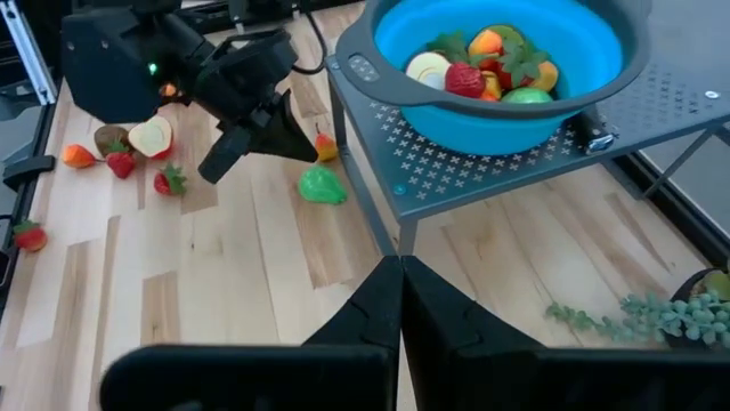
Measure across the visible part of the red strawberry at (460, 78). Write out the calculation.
True size ≈ 3.2 cm
Opposite edges: (446, 73), (484, 88)
Size in pixels = √((484 − 446)² + (88 − 73)²) = 41 px
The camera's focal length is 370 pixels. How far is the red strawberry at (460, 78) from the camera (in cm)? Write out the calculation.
Depth = focal length × true size / size in pixels = 370 × 3.2 / 41 = 28.9 cm
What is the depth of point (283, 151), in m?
0.402
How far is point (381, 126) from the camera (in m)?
0.330
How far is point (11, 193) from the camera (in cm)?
48.7
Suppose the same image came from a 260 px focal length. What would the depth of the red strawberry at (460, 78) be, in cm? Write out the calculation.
Depth = focal length × true size / size in pixels = 260 × 3.2 / 41 = 20.3 cm
